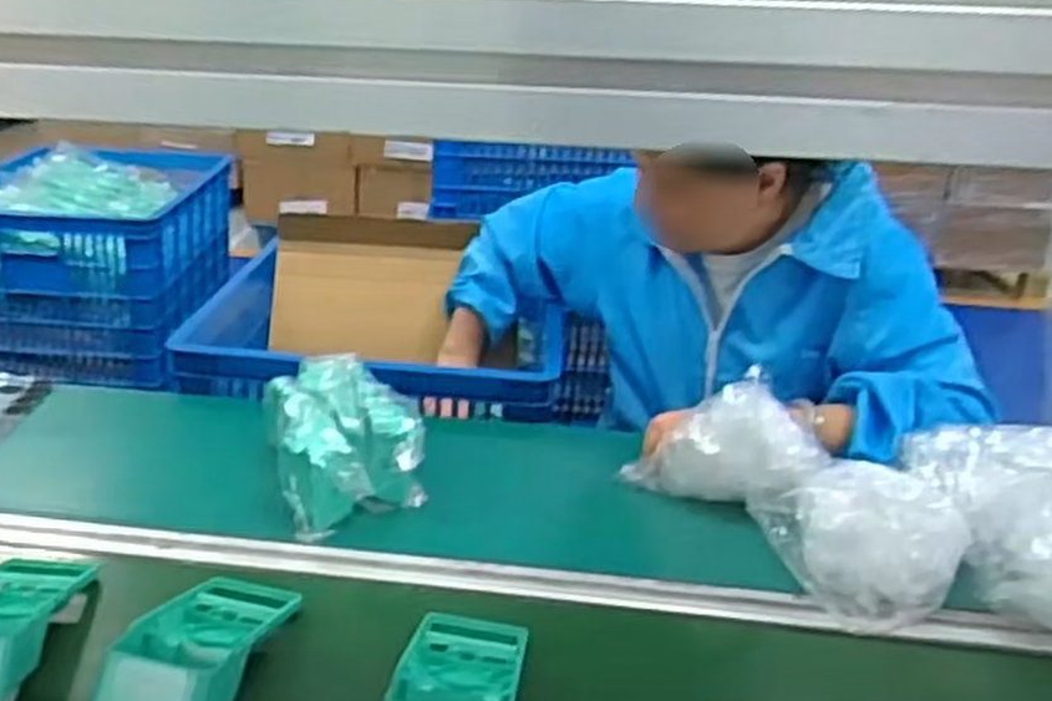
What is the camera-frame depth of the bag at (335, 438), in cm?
100.0
